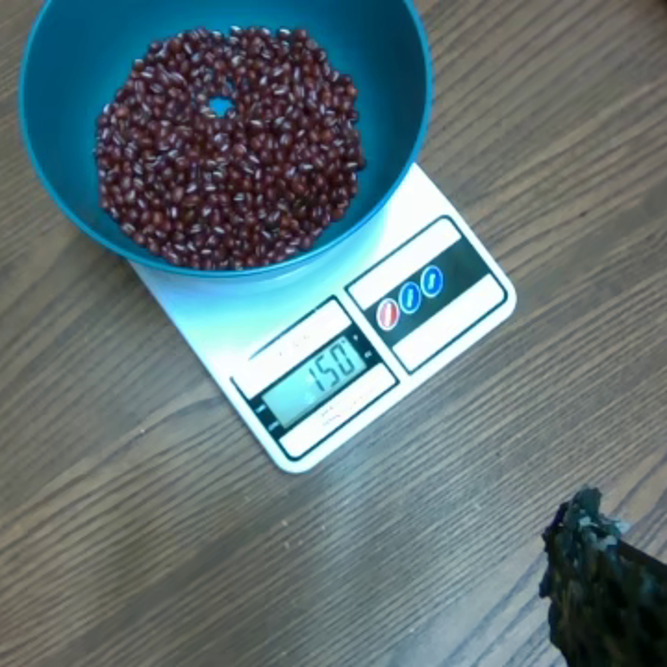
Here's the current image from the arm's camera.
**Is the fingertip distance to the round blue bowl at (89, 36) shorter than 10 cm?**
no

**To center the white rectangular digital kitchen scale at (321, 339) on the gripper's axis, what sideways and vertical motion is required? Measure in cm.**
2.8 cm right; 6.4 cm down

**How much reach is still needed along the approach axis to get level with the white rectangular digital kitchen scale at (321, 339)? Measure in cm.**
roughly 20.1 cm

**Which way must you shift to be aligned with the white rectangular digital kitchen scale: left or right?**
right

